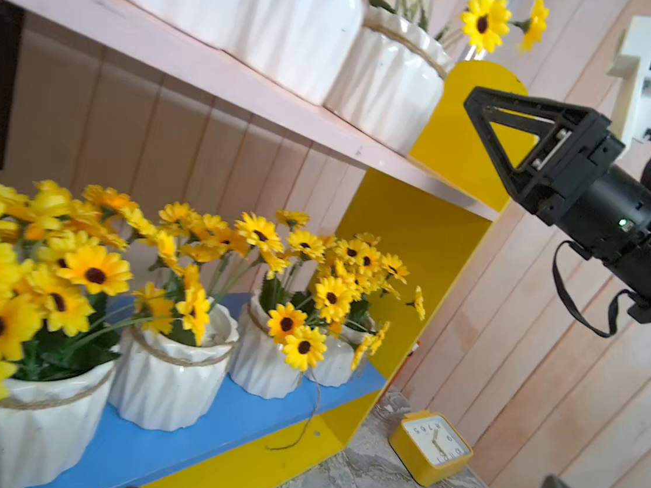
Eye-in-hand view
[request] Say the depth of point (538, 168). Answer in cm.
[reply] 25.7 cm
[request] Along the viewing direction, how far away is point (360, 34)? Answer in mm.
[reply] 323 mm
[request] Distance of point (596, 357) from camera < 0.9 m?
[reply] Yes
